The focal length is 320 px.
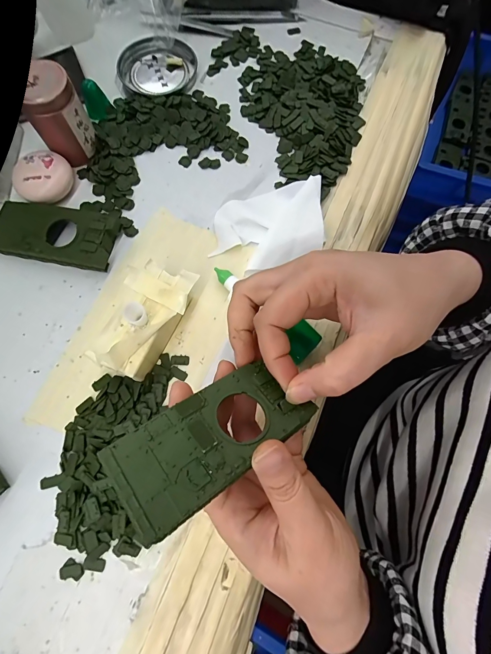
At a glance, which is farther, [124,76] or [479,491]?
[124,76]

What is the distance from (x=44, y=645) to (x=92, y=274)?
0.256m

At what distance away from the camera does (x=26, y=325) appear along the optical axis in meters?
0.260

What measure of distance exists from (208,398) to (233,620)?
0.510ft

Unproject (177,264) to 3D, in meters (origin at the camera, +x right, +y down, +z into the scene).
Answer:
(-0.059, -0.053, 0.275)

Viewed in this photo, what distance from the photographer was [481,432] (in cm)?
19.9

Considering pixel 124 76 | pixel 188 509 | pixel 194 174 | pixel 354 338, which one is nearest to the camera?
pixel 188 509

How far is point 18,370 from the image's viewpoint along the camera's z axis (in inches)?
9.83

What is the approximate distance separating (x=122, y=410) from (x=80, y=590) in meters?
0.117

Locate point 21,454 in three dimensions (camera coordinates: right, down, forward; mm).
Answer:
(-162, 93, 233)

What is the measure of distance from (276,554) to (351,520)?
0.223m

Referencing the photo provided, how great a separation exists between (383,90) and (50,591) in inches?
19.63

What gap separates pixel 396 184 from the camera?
0.296 m

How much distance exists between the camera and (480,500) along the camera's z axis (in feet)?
0.590

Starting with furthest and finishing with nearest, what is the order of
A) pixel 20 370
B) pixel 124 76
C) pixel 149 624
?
pixel 124 76 > pixel 20 370 > pixel 149 624

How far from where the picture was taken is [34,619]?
0.674 ft

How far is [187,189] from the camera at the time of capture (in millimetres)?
296

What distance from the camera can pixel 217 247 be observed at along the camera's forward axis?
0.277 metres

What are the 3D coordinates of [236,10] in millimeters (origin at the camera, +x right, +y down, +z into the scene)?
(-10, -345, 349)

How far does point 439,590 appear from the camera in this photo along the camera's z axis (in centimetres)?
17.6

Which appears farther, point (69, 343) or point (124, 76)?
point (124, 76)

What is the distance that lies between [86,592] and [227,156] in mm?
362

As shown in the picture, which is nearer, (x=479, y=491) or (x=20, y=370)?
(x=479, y=491)
